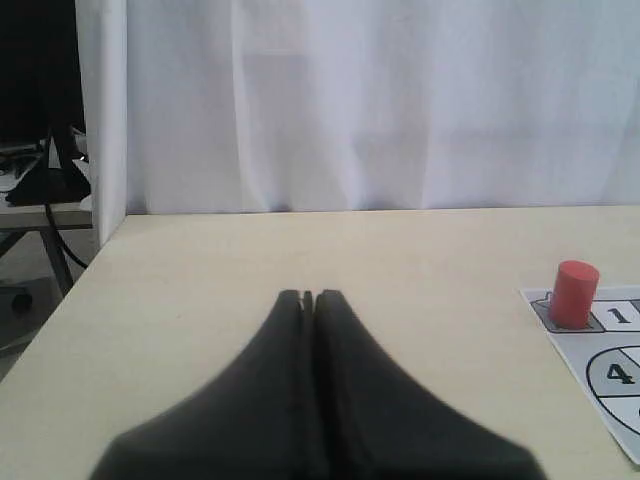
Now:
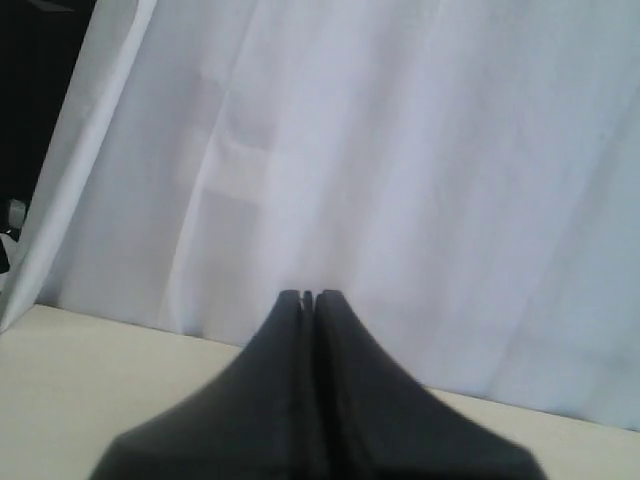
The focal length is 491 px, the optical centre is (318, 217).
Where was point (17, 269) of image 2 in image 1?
[96, 187]
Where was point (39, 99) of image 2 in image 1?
[58, 12]
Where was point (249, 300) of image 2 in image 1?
[324, 163]
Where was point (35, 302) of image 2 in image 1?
[126, 213]
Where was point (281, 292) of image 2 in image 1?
[355, 146]
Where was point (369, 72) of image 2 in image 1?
out of view
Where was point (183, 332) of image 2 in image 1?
[269, 209]
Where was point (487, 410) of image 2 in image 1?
[609, 216]
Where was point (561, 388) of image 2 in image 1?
out of view
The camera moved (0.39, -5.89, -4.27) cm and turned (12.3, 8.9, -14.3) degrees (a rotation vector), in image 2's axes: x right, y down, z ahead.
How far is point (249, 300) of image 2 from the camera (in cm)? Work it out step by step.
Same point in image 1: (324, 163)
Lens distortion: small
With the camera's turn undone = (324, 163) rotated by (-12.3, -8.9, 14.3) degrees = (248, 261)
Parallax in y = 261 - 300 = -39 px
Pixels from centre = 261 - 217 = 44 px
Depth = (focal length × move down - pixels from centre × move ahead) / parallax = (491 × (-5.89) - 44 × (-4.27)) / (-39) = (-2891.99 - (-187.88)) / (-39) = -2704.11 / (-39) = 69.3 cm
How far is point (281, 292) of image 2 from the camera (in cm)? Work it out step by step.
Same point in image 1: (355, 146)
Lens distortion: small
With the camera's turn undone = (355, 146) rotated by (-12.3, -8.9, 14.3) degrees = (282, 253)
Parallax in y = 253 - 292 = -39 px
Pixels from centre = 253 - 217 = 36 px
Depth = (focal length × move down - pixels from centre × move ahead) / parallax = (491 × (-5.89) - 36 × (-4.27)) / (-39) = (-2891.99 - (-153.72)) / (-39) = -2738.27 / (-39) = 70.2 cm
